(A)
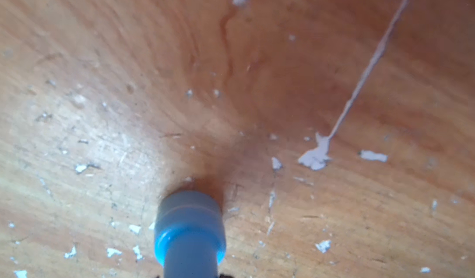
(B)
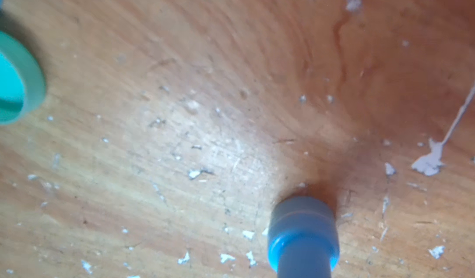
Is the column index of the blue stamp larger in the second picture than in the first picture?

Yes

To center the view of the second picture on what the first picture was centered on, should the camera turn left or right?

Right

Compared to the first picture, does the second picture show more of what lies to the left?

Yes

